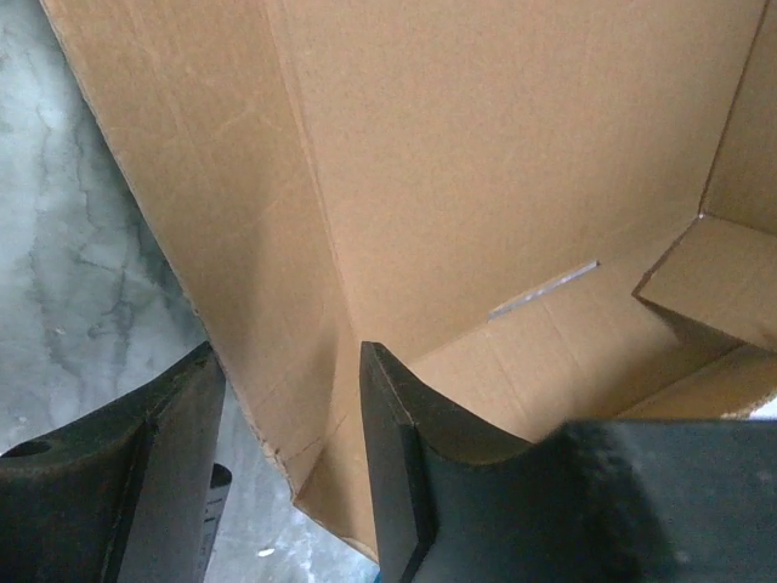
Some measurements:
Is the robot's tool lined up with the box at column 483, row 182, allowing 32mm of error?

nope

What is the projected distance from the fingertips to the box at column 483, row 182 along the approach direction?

6.2cm

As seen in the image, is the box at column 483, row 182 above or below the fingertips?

above

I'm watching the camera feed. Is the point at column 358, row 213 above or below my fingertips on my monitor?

above

